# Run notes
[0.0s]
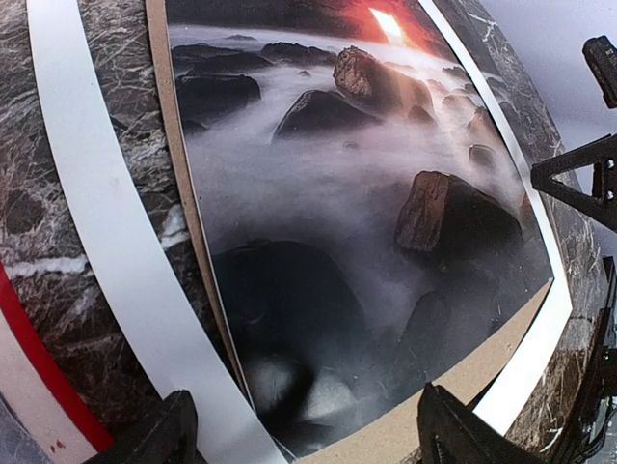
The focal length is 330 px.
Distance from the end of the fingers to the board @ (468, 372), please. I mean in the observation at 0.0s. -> I estimate 115 mm.
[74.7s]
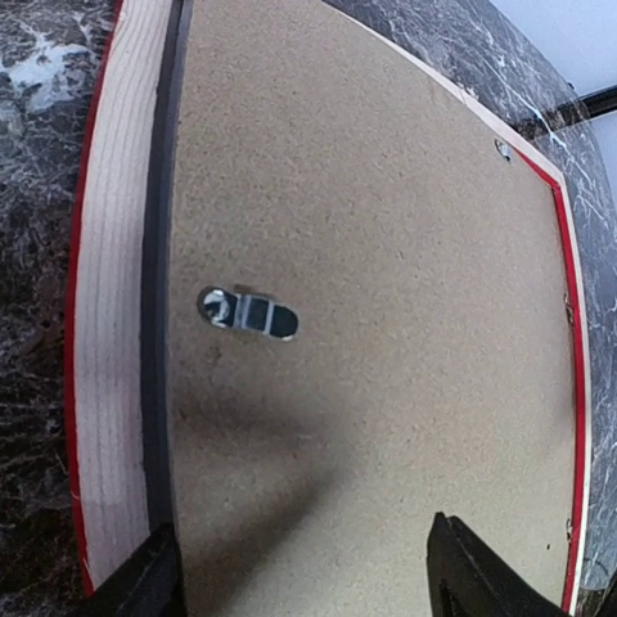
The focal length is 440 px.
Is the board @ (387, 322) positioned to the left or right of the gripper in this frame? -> Right, I think.
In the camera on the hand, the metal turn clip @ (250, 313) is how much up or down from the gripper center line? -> Jog 39 mm up.
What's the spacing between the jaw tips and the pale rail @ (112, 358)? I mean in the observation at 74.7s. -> Distance is 64 mm.
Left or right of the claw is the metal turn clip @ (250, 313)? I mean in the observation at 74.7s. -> Left for the metal turn clip @ (250, 313).
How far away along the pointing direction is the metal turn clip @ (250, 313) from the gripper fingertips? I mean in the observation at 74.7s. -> I'd say 44 mm.
